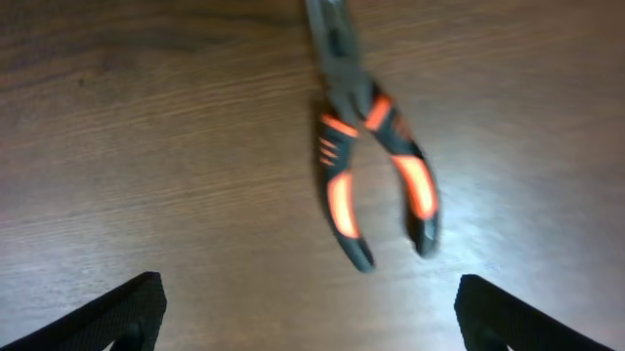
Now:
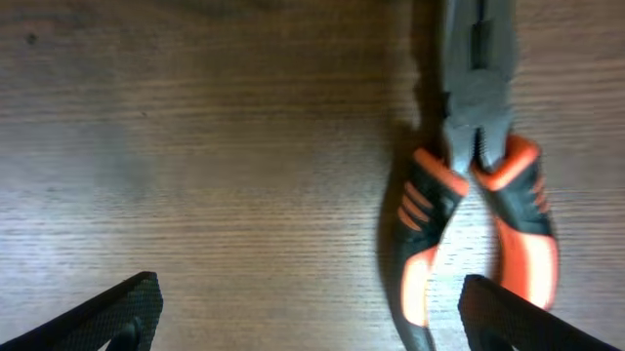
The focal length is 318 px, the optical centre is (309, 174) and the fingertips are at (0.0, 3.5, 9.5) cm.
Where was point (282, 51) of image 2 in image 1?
[230, 66]
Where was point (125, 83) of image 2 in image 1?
[137, 100]
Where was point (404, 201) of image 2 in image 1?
[321, 150]
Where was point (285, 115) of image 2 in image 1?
[240, 105]
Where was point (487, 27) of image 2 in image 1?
[337, 32]
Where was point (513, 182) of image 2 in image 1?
[382, 121]
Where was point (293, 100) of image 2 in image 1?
[243, 95]
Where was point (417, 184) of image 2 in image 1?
[324, 135]
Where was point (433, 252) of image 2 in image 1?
[347, 176]
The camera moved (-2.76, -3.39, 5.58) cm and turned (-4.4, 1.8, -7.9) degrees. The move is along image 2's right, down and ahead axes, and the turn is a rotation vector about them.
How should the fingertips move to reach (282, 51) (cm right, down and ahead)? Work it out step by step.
Same point in image 1: (230, 66)
Lens distortion: small
Without the rotation = (230, 66) rotated by (4.4, -1.8, 7.9) degrees = (235, 26)
Shift in x = 235 − 282 = -47 px
Pixels from centre = 235 − 309 = -74 px
Depth = (focal length × move right − pixels from centre × move ahead) / shift = (318 × (-2.76) − (-74) × 5.58) / (-47) = (-877.68 − (-412.92)) / (-47) = -464.76 / (-47) = 9.9 cm
Right of the camera = (x − centre x) × depth / focal length = (282 − 309) × 9.9 / 318 = -0.8 cm
Down from the camera = (y − centre y) × depth / focal length = (51 − 174) × 9.9 / 318 = -3.8 cm
From the fingertips = (right, down, depth) − fingertips = (-0.8, -3.8, 9.9) − (0.0, 3.5, 9.5) = (-0.8, -7.3, 0.4) cm
Between the fingers? no
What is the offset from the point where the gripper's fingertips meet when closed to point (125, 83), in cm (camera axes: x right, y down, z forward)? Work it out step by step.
Same point in image 1: (137, 100)
Lens distortion: small
Without the rotation = (137, 100) rotated by (4.4, -1.8, 7.9) degrees = (134, 47)
Shift in y = 47 − 83 = -36 px
Pixels from centre = 47 − 174 = -127 px
Depth = (focal length × move down − pixels from centre × move ahead) / shift = (318 × (-3.39) − (-127) × 5.58) / (-36) = (-1078.02 − (-708.66)) / (-36) = -369.36 / (-36) = 10.3 cm
Right of the camera = (x − centre x) × depth / focal length = (125 − 309) × 10.3 / 318 = -6.0 cm
Down from the camera = (y − centre y) × depth / focal length = (83 − 174) × 10.3 / 318 = -2.9 cm
From the fingertips = (right, down, depth) − fingertips = (-6.0, -2.9, 10.3) − (0.0, 3.5, 9.5) = (-6.0, -6.4, 0.8) cm
Between the fingers? no
